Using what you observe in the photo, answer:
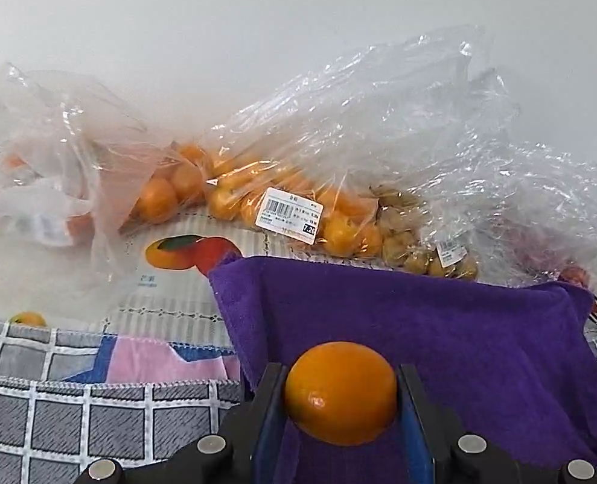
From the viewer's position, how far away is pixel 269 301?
0.253m

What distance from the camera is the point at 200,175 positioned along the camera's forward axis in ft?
1.119

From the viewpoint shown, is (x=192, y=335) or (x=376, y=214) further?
(x=376, y=214)

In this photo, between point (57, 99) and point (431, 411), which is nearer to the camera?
point (431, 411)

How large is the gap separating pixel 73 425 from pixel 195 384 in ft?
0.285

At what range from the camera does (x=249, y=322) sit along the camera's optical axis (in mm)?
224

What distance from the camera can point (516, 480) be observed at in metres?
0.052

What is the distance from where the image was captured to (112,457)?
16.8 centimetres

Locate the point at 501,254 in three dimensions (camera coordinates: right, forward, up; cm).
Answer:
(20.9, 34.4, -1.0)

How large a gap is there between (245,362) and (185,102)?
10.72 inches

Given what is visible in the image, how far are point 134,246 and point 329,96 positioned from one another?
0.671 ft

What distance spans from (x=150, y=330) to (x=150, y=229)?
0.106m

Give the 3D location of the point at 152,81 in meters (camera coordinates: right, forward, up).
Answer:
(-0.150, 0.331, 0.164)

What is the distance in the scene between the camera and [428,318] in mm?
295

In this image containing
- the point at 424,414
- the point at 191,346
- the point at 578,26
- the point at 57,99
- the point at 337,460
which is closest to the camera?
the point at 424,414

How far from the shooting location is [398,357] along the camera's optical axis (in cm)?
26.4

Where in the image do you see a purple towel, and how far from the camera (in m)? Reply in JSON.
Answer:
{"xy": [467, 344], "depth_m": 0.285}

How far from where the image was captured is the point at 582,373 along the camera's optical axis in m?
0.261

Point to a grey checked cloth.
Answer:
(14, 434)
